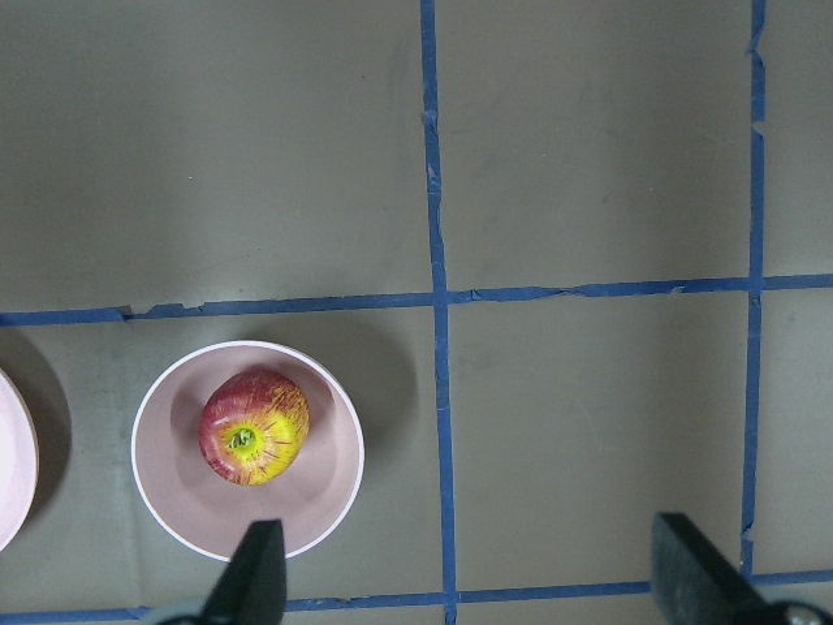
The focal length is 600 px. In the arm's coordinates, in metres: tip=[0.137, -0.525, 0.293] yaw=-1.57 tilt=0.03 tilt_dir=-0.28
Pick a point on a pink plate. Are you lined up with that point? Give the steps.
Pink plate: pixel (18, 443)
Going straight down, the gripper lands at: (433, 366)
Gap right in the picture ≈ -0.311 m
Gap up in the picture ≈ -0.052 m
Picture right, in the arm's axes = (cos(yaw), sin(yaw)) = (cos(-1.57), sin(-1.57)) = (0.001, -1.000)
Picture up, in the arm's axes = (-sin(yaw), cos(yaw)) = (1.000, 0.001)
Move = gap right × picture right + gap up × picture up = -0.311 × (0.001, -1.000) + (-0.052) × (1.000, 0.001) = (-0.052, 0.311) m
Goal = tip + move = (0.137, -0.525) + (-0.052, 0.311) = (0.085, -0.214) m
Distance to move = √((-0.052)² + 0.311²) = 0.315 m
Lined up (within 0.02 m)? 0.315 ≥ 0.02, so no
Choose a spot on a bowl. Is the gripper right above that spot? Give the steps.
Bowl: pixel (206, 511)
Going straight down, the gripper lands at: (433, 366)
Gap right in the picture ≈ -0.162 m
Gap up in the picture ≈ -0.095 m
Picture right, in the arm's axes = (cos(yaw), sin(yaw)) = (cos(-1.57), sin(-1.57)) = (0.001, -1.000)
Picture up, in the arm's axes = (-sin(yaw), cos(yaw)) = (1.000, 0.001)
Move = gap right × picture right + gap up × picture up = -0.162 × (0.001, -1.000) + (-0.095) × (1.000, 0.001) = (-0.095, 0.162) m
Goal = tip + move = (0.137, -0.525) + (-0.095, 0.162) = (0.042, -0.363) m
Distance to move = √((-0.095)² + 0.162²) = 0.188 m
Lined up (within 0.02 m)? 0.188 ≥ 0.02, so no
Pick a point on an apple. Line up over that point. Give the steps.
Apple: pixel (255, 417)
Going straight down, the gripper lands at: (433, 366)
Gap right in the picture ≈ -0.119 m
Gap up in the picture ≈ -0.023 m
Picture right, in the arm's axes = (cos(yaw), sin(yaw)) = (cos(-1.57), sin(-1.57)) = (0.001, -1.000)
Picture up, in the arm's axes = (-sin(yaw), cos(yaw)) = (1.000, 0.001)
Move = gap right × picture right + gap up × picture up = -0.119 × (0.001, -1.000) + (-0.023) × (1.000, 0.001) = (-0.023, 0.119) m
Goal = tip + move = (0.137, -0.525) + (-0.023, 0.119) = (0.114, -0.406) m
Distance to move = √((-0.023)² + 0.119²) = 0.121 m
Lined up before the move (within 0.02 m)? 0.121 ≥ 0.02, so no
